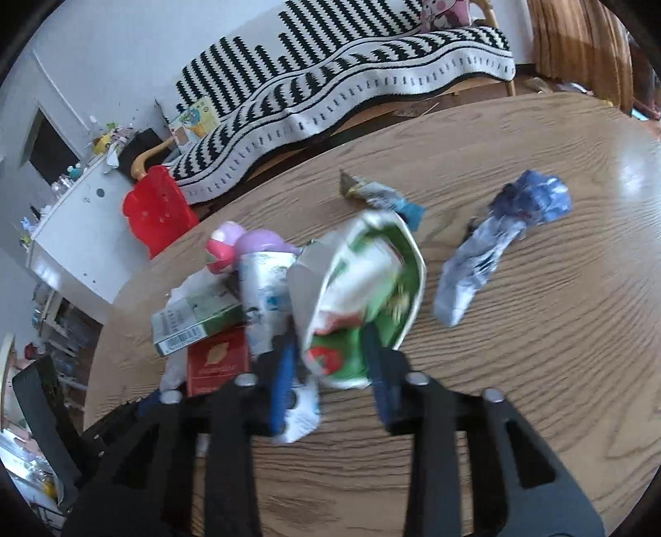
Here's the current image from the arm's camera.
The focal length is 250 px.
Which is farther out, the spot at pixel column 391, row 129 or the spot at pixel column 331, row 479? Answer: The spot at pixel column 391, row 129.
What's the depth to the spot at pixel column 120, row 331? [cm] Answer: 35.4 cm.
Out of the spot at pixel column 131, row 308 and the spot at pixel column 383, row 84, which one is the farther away? Answer: The spot at pixel column 383, row 84.
Please tell me the depth of the spot at pixel column 523, row 320 as seen from the camera. [cm] Answer: 11.3 cm.
Please estimate how far the spot at pixel column 383, row 84 lies from the spot at pixel column 131, row 308. [cm] Answer: 90.1 cm.
Quick sanity check: the spot at pixel column 504, row 231 more than 6.5 cm out from the camera? Answer: Yes.
